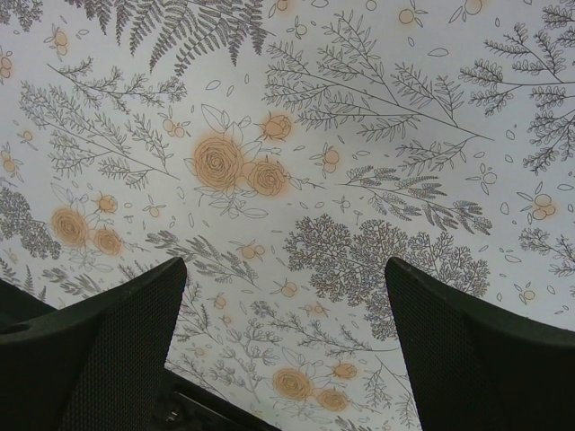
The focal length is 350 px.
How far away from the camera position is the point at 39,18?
26.7cm

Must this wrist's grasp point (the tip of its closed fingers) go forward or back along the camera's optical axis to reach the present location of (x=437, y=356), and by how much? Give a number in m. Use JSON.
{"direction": "back", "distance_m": 0.051}

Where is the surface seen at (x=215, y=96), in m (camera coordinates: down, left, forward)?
(-0.090, 0.053, 0.257)

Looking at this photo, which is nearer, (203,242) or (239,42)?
(239,42)

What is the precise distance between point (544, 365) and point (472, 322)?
24 mm

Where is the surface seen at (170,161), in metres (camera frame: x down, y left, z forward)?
(-0.047, 0.095, 0.284)

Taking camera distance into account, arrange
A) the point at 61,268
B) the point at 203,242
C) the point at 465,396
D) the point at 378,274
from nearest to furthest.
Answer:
the point at 465,396 → the point at 378,274 → the point at 203,242 → the point at 61,268

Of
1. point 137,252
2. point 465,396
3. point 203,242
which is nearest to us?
point 465,396

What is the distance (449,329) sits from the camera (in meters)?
0.091

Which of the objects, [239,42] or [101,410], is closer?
[101,410]

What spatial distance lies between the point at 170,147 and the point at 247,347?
0.640ft

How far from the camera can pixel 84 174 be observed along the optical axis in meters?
0.308

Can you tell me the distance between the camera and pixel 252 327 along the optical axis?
0.324 meters

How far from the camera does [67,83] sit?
0.921ft

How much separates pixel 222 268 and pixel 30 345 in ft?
0.817

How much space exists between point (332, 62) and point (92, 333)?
0.697 feet

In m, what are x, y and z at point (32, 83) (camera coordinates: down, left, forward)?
(-0.113, 0.211, 0.288)

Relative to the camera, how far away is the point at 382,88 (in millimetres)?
229

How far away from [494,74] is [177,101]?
215 mm

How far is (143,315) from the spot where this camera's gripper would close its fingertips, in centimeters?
6.1

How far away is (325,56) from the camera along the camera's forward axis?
230 millimetres

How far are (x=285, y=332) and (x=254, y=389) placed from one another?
0.082 m

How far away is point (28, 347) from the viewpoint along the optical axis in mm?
61

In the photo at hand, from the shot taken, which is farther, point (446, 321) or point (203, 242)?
point (203, 242)

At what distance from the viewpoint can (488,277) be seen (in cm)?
25.7

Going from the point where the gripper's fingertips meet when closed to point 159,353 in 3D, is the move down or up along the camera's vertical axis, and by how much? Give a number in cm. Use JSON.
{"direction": "down", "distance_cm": 2.6}

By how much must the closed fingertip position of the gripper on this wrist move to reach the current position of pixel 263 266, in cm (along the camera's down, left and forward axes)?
(2.0, 1.9, 14.9)
